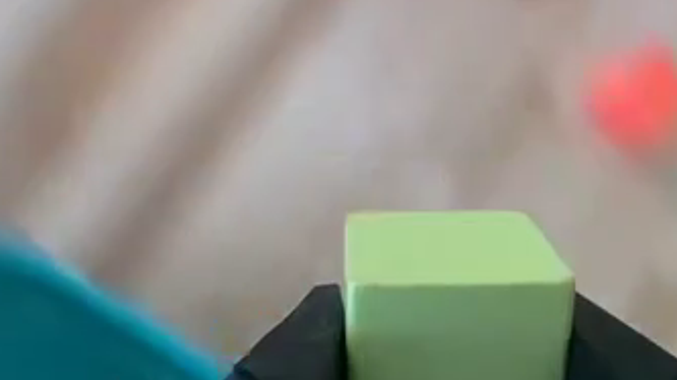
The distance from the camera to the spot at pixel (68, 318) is 10 inches.
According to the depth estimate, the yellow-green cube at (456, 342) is 3 inches from the camera.
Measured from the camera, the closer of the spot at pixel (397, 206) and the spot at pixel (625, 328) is the spot at pixel (625, 328).
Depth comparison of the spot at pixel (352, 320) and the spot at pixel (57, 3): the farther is the spot at pixel (57, 3).
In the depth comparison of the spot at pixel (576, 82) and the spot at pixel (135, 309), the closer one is the spot at pixel (135, 309).
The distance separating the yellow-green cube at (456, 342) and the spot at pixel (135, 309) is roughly 8 inches.
